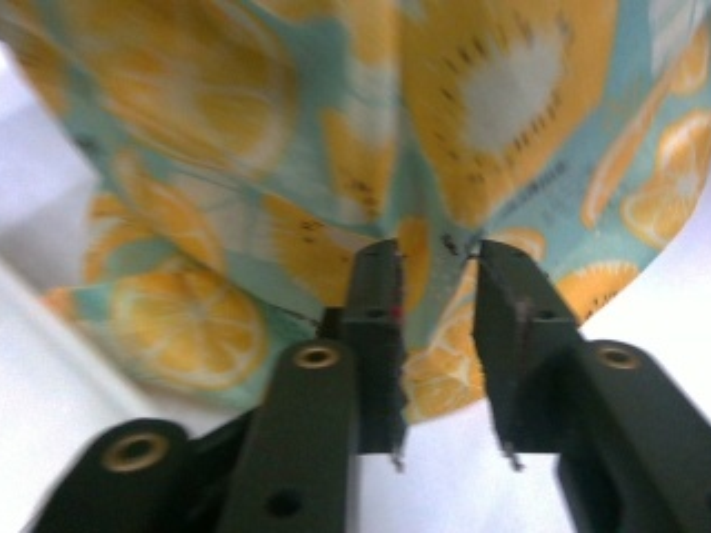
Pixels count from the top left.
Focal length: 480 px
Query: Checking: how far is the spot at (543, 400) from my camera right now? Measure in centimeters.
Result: 7.7 cm.
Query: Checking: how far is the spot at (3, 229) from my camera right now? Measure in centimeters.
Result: 20.3 cm.
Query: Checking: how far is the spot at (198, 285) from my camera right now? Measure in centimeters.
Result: 14.8 cm.
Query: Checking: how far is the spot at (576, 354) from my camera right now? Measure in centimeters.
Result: 7.0 cm.
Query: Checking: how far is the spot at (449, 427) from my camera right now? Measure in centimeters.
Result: 15.7 cm.
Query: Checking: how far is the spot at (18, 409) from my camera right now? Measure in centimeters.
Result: 16.1 cm.
